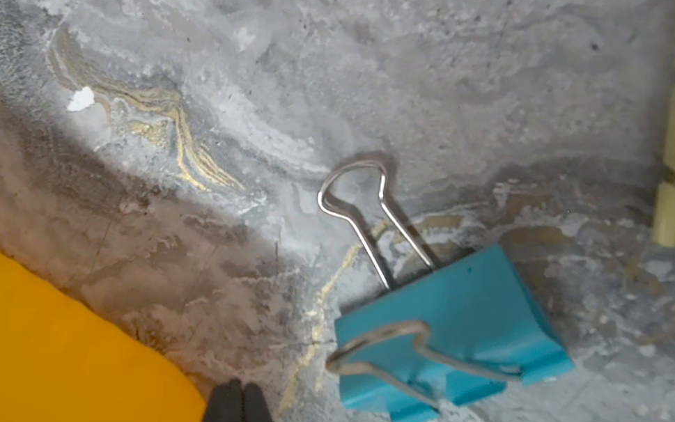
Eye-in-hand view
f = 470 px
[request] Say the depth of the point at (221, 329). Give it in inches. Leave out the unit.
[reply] 6.4
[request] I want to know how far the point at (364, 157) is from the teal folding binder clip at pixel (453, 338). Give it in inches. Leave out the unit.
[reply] 1.9
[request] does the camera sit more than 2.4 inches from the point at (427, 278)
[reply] Yes.
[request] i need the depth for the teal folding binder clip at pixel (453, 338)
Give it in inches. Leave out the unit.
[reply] 5.1
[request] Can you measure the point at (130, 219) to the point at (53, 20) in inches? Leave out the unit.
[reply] 2.7
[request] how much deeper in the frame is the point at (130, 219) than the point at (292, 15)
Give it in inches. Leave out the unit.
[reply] 1.2
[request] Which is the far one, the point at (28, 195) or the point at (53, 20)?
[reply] point at (28, 195)
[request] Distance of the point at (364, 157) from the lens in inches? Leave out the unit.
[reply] 5.3
